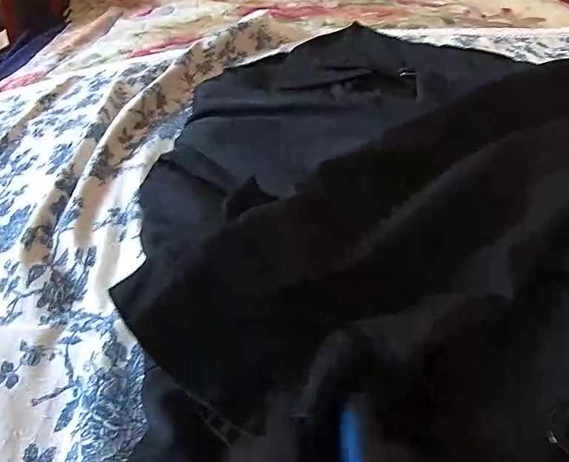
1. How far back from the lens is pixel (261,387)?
139 mm
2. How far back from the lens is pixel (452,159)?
224 mm
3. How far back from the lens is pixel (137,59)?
655 mm
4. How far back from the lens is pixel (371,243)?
167 mm
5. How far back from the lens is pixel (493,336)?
166 mm
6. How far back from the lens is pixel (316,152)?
303 mm
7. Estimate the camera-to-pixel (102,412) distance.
160 mm
